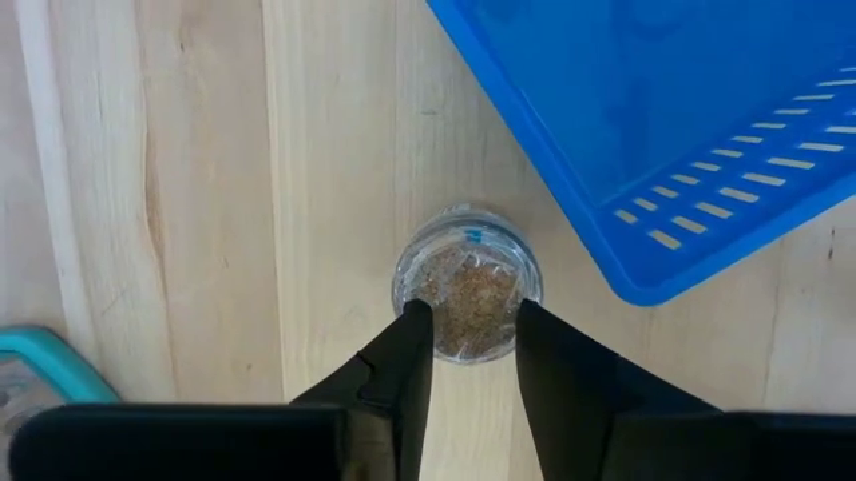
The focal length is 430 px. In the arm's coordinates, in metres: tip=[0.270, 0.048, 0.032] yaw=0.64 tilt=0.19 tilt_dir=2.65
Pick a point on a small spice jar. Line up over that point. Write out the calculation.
Small spice jar: at (468, 266)
Spot straight below the gripper: (472, 320)
Error right in the picture ≈ 0.000 m
Error up in the picture ≈ 0.016 m
Picture right, in the arm's axes = (cos(yaw), sin(yaw)) = (cos(0.64), sin(0.64)) = (0.802, 0.597)
Picture up, in the arm's axes = (-sin(yaw), cos(yaw)) = (-0.597, 0.802)
Move = error right × picture right + error up × picture up = 0.000 × (0.802, 0.597) + 0.016 × (-0.597, 0.802) = (-0.010, 0.013) m
Goal = tip + move = (0.270, 0.048) + (-0.010, 0.013) = (0.260, 0.061) m
Length of the move = √((-0.010)² + 0.013²) = 0.016 m
Already lined up (within 0.02 m)? 0.016 < 0.02, so yes
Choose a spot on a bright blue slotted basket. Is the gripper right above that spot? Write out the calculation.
Bright blue slotted basket: at (676, 100)
Spot straight below the gripper: (472, 320)
Error right in the picture ≈ 0.064 m
Error up in the picture ≈ 0.059 m
Picture right, in the arm's axes = (cos(yaw), sin(yaw)) = (cos(0.64), sin(0.64)) = (0.802, 0.597)
Picture up, in the arm's axes = (-sin(yaw), cos(yaw)) = (-0.597, 0.802)
Move = error right × picture right + error up × picture up = 0.064 × (0.802, 0.597) + 0.059 × (-0.597, 0.802) = (0.016, 0.086) m
Goal = tip + move = (0.270, 0.048) + (0.016, 0.086) = (0.286, 0.134) m
Length of the move = √(0.016² + 0.086²) = 0.087 m
Lined up (within 0.02 m)? 0.087 ≥ 0.02, so no
